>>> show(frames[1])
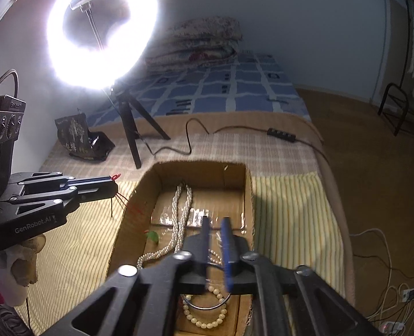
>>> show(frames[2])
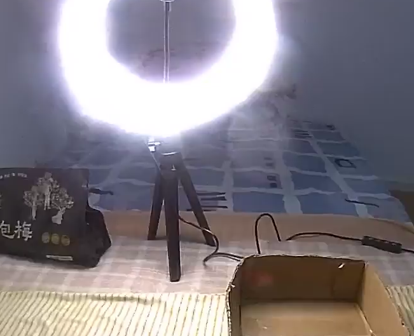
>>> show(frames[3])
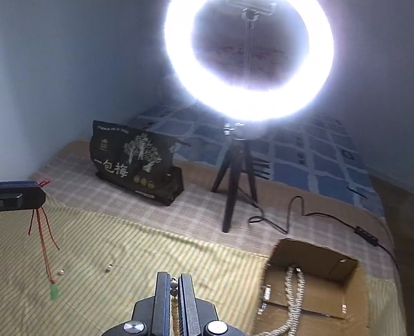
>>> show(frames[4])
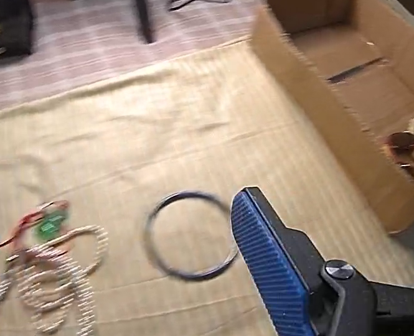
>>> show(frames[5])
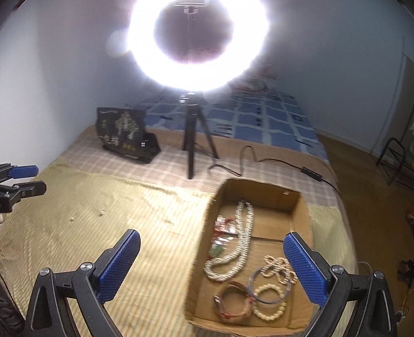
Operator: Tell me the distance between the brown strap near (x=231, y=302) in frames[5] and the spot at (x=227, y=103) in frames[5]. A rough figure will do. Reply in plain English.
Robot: About 94 cm, straight-line.
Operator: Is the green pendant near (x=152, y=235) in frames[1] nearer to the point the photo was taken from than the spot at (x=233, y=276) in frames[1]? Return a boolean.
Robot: False
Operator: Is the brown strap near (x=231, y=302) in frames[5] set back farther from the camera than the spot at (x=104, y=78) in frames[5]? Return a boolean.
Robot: False
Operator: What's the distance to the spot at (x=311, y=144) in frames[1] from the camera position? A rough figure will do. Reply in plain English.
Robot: About 37 cm.
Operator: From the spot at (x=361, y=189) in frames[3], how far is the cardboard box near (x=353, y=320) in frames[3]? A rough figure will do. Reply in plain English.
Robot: Best guess: 54 cm.
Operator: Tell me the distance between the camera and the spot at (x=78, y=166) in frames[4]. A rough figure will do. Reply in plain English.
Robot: The camera is 30 cm from the spot at (x=78, y=166) in frames[4].
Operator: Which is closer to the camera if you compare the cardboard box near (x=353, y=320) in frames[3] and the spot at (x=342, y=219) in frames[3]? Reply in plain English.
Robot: the cardboard box near (x=353, y=320) in frames[3]
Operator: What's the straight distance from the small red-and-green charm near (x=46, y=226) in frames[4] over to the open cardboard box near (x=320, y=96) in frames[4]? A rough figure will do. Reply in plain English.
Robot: Just about 25 cm.
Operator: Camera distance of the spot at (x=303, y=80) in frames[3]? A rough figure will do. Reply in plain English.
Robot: The depth is 35 cm.
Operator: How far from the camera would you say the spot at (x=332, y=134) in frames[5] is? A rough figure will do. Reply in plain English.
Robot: Looks like 144 cm.
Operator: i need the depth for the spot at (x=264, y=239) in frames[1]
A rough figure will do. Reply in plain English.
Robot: It's roughly 24 cm from the lens.
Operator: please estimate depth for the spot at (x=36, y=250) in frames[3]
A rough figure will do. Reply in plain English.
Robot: 36 cm, roughly.
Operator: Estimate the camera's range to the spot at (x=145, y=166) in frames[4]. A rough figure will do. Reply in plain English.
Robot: I'd say 31 cm.
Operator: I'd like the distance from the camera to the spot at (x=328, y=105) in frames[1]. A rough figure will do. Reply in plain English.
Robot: About 114 cm.
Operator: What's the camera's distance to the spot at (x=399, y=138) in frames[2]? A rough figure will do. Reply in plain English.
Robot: The depth is 178 cm.
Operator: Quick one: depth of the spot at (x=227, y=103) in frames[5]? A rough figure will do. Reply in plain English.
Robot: It's roughly 94 cm from the lens.
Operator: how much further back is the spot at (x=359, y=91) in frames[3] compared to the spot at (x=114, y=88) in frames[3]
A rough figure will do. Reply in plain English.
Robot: Approximately 48 cm.
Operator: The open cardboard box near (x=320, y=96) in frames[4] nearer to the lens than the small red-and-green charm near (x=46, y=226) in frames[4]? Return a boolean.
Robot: False
